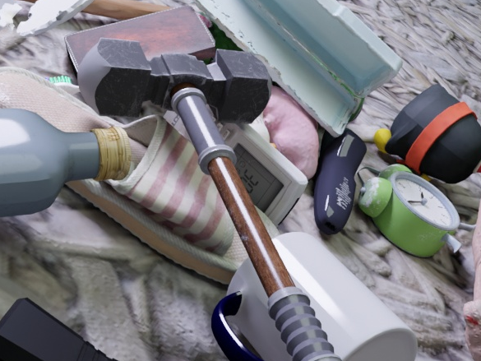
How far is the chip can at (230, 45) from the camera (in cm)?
79.4
